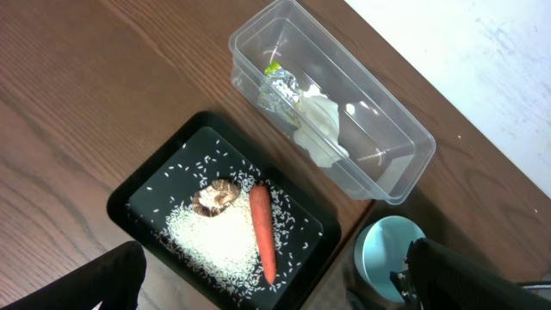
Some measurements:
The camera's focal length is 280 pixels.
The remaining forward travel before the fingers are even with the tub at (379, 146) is 38 cm.
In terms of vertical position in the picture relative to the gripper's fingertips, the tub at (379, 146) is further up.
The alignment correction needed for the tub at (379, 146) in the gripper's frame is 18 cm to the right and 13 cm down.
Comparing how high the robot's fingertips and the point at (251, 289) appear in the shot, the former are higher.
